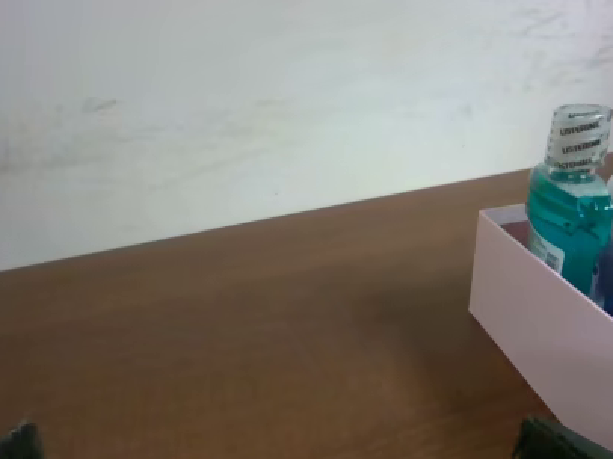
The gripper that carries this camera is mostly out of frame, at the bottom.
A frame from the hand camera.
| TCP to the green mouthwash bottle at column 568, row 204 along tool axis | 8 inches. |
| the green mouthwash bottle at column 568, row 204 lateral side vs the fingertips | Right. |
